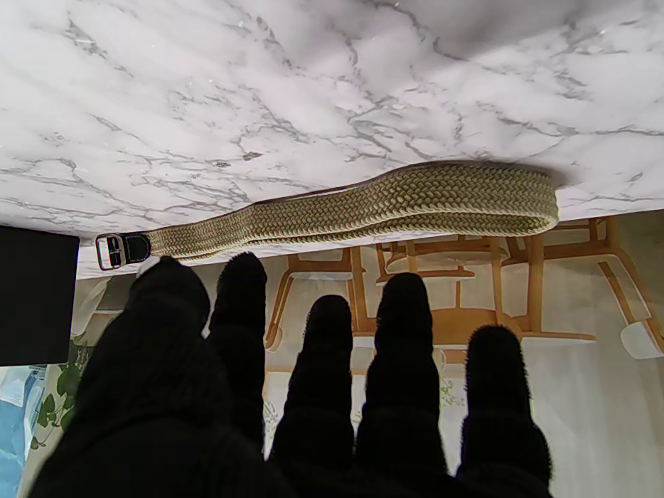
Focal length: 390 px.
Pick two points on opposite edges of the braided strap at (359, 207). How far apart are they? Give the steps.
Real span ≈ 28.3 cm
Edge pixels: (209, 218), (555, 193)
Span in pixels = sqrt((555 - 209)^2 + (218 - 193)^2) = 347 px
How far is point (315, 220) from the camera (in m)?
0.301
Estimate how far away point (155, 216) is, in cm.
37.7
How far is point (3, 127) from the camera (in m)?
0.208
